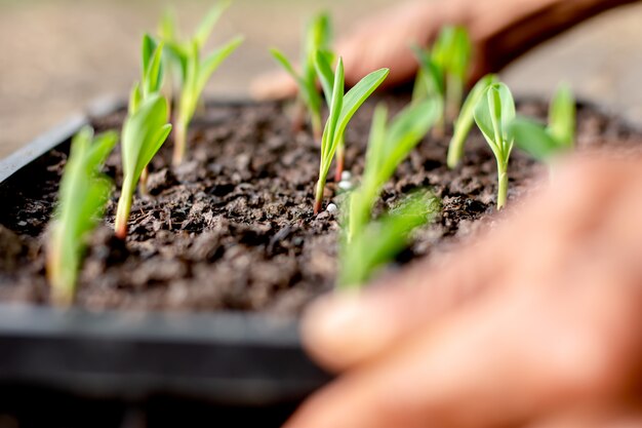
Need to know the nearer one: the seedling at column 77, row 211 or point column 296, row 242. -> the seedling at column 77, row 211
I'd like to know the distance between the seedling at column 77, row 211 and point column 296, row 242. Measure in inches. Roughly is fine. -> 4 inches
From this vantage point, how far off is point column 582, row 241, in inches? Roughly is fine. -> 11 inches
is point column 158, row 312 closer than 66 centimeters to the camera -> yes
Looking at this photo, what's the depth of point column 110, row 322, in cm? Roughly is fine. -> 31 centimeters
